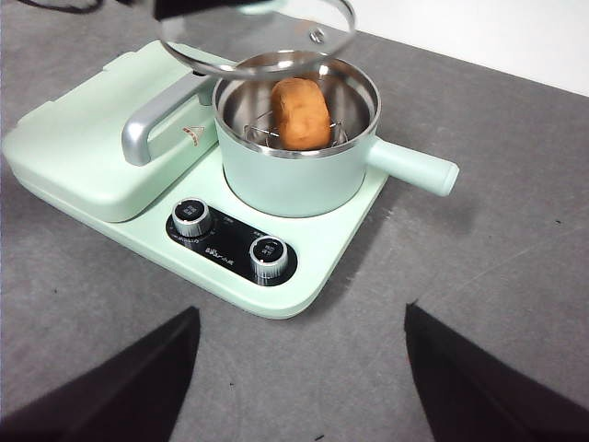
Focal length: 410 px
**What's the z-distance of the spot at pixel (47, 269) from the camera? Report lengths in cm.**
roughly 42.0 cm

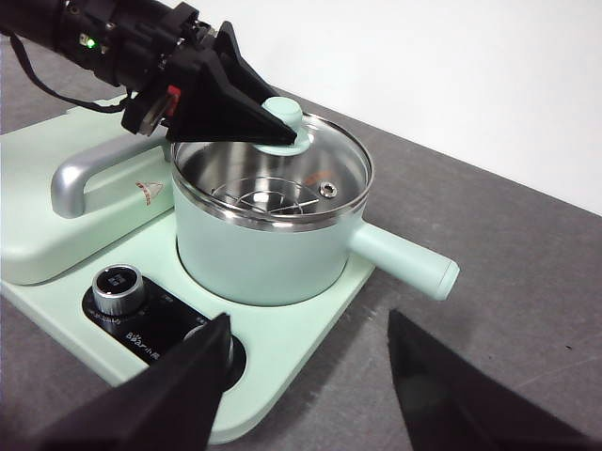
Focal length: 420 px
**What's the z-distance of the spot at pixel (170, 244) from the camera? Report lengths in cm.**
roughly 36.6 cm

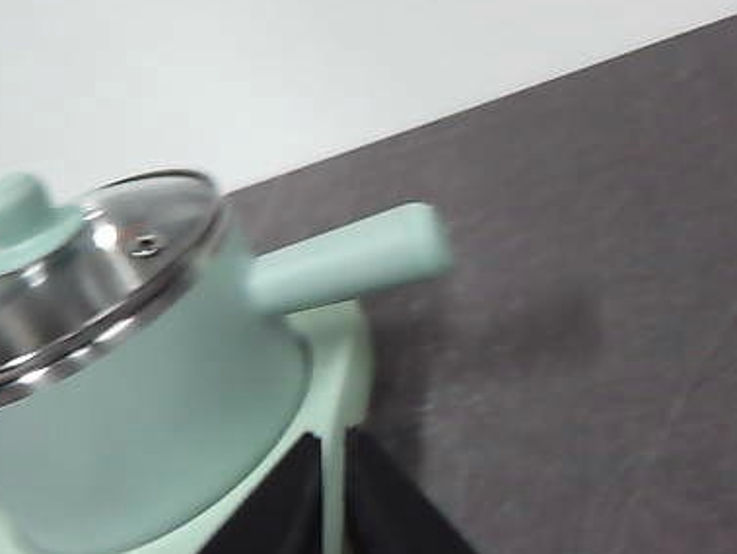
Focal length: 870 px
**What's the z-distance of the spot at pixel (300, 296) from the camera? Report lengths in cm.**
roughly 35.0 cm

